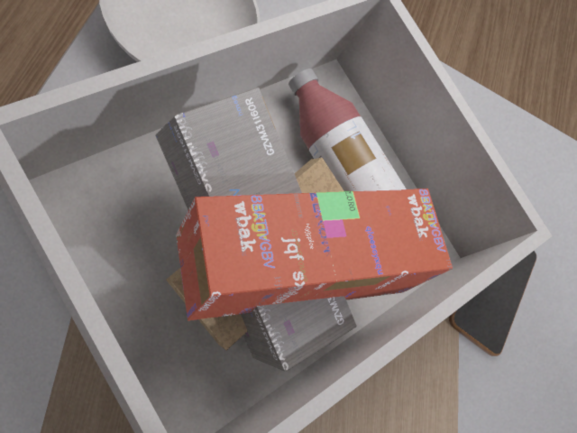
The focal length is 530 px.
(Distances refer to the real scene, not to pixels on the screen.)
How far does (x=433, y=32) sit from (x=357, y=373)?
1.546m

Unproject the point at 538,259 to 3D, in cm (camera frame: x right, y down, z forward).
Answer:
(30.8, 5.3, 65.7)

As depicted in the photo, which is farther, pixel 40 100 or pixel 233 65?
pixel 233 65

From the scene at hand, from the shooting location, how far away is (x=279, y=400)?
0.445 meters

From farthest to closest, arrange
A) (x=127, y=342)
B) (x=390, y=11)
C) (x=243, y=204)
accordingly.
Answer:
(x=390, y=11) > (x=127, y=342) > (x=243, y=204)

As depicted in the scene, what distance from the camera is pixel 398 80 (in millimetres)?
570

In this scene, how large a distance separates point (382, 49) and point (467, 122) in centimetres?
12.4

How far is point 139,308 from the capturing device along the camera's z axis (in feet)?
1.561

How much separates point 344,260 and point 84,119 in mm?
235

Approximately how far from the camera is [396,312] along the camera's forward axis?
52.0 centimetres

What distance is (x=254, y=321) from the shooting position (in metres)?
0.425

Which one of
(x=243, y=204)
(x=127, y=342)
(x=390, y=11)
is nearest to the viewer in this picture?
(x=243, y=204)

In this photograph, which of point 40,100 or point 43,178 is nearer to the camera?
point 40,100

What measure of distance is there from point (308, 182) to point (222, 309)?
0.474 feet

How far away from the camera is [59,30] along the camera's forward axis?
128.0cm

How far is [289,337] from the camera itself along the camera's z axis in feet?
1.364

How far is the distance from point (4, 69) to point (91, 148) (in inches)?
35.34

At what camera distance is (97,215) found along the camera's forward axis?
19.19 inches

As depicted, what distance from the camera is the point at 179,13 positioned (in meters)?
0.580

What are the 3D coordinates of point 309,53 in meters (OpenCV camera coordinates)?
(0.023, -0.174, 0.570)

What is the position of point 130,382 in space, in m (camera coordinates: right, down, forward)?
(-0.103, 0.108, 0.348)

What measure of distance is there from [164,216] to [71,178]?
0.296ft
